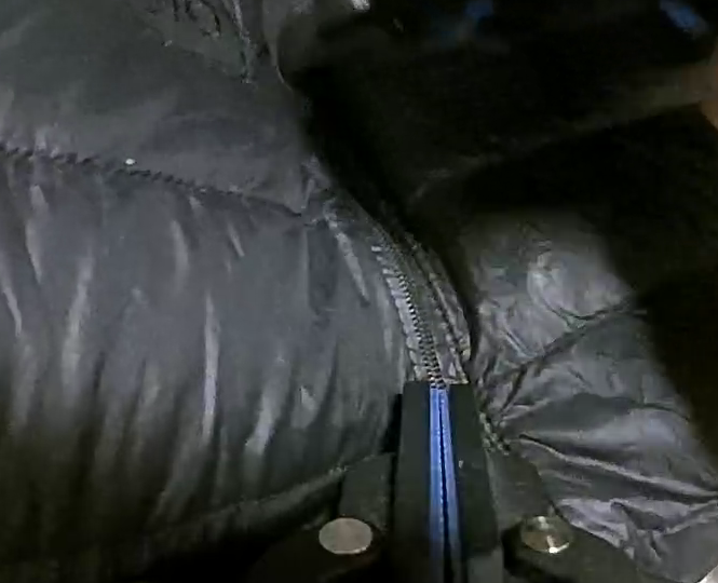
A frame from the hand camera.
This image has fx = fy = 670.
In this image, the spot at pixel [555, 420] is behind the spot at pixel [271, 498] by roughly 3 cm.
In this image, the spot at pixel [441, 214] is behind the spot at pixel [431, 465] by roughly 4 cm.
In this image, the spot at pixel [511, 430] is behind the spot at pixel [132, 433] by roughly 4 cm.
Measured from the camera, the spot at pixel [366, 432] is 12 cm away.
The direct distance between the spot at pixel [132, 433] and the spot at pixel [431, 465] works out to 4 cm.
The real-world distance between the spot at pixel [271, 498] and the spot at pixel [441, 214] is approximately 7 cm.
